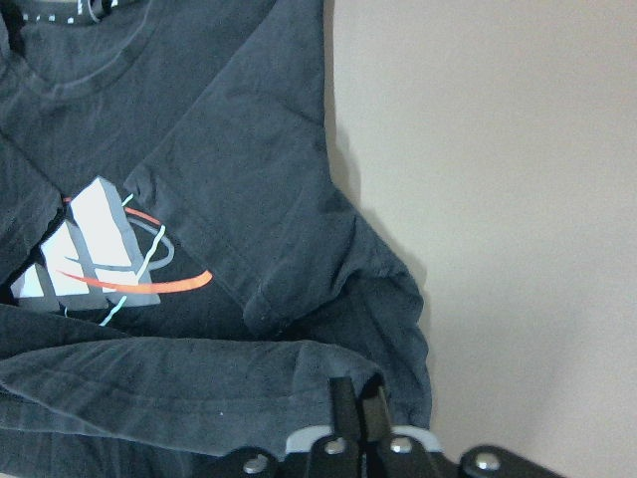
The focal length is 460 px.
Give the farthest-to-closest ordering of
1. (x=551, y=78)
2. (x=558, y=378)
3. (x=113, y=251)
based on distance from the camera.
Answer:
(x=113, y=251), (x=551, y=78), (x=558, y=378)

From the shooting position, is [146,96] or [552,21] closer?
[552,21]

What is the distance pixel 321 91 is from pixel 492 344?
20.3 centimetres

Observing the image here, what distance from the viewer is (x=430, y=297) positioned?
285 millimetres

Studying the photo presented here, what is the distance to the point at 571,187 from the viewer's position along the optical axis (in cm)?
26.8

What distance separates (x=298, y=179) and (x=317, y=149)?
2.5cm

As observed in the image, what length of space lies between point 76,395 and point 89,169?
210 millimetres

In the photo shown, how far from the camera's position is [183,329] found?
1.104ft

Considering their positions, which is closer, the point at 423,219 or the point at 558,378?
the point at 558,378

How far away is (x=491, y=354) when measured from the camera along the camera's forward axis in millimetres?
270

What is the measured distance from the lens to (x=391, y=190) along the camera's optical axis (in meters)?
0.30

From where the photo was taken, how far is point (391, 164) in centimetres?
30.7

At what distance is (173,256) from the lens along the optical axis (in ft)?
1.15

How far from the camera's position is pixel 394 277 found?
0.931 feet

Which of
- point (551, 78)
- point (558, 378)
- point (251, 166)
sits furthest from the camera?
point (251, 166)

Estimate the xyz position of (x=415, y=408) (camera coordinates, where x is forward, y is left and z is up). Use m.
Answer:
(0.264, -0.055, -0.098)

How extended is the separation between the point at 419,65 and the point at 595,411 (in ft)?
0.78

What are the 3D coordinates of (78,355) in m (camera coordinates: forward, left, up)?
(0.271, 0.143, -0.069)

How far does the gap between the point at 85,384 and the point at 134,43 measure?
0.27 m

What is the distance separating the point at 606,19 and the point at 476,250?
16.2cm

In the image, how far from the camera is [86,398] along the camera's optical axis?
248 mm

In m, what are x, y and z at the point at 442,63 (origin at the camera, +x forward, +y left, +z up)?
(0.315, -0.084, 0.119)

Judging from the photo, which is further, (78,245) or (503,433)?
(78,245)
